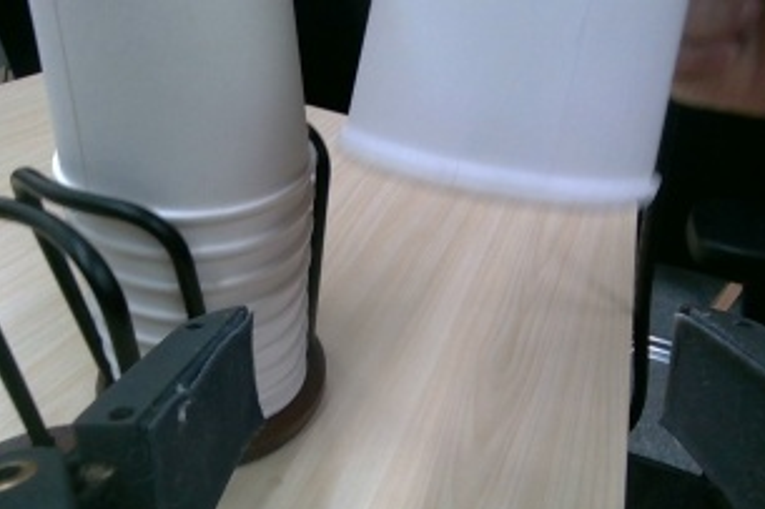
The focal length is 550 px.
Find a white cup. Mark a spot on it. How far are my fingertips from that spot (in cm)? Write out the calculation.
Where the fingertips would meet: pixel (455, 337), depth ≈ 11.4 cm
White cup: pixel (512, 89), depth ≈ 11.1 cm
Forward = object depth − fingertip depth = 11.1 − 11.4 = -0.3 cm
Right of the fingertips ≈ 1.1 cm
Down from the fingertips ≈ -5.1 cm
Total distance = √(forward² + right² + down²) = √((-0.3)² + 1.1² + (-5.1)²) = 5.2 cm
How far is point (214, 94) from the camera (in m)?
0.16
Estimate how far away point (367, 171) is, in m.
0.47
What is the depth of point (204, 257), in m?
0.18
